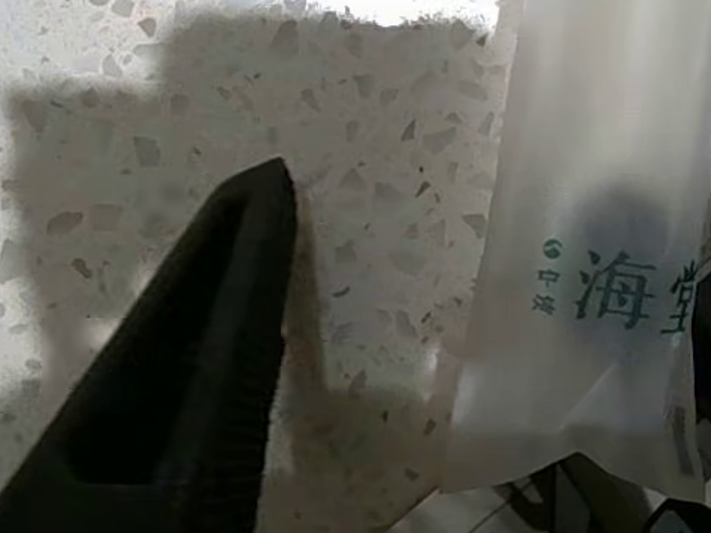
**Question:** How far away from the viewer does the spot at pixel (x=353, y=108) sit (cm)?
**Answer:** 13.3 centimetres

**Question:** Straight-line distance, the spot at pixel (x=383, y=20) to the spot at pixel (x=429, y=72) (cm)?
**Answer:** 0.9 centimetres

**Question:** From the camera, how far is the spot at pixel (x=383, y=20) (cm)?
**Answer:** 13.2 centimetres

